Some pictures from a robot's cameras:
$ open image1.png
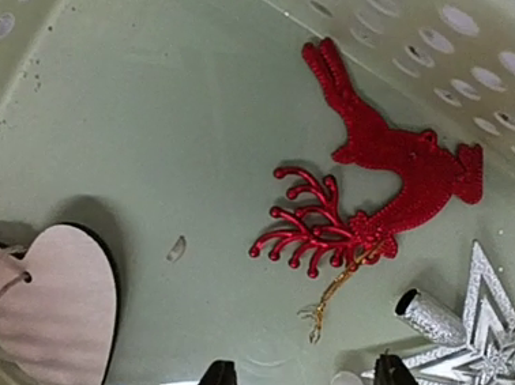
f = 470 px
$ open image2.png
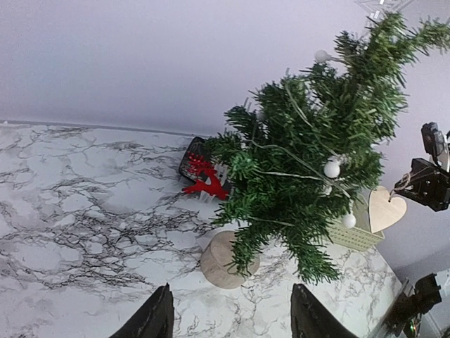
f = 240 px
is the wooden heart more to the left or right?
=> right
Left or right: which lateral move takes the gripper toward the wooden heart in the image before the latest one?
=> left
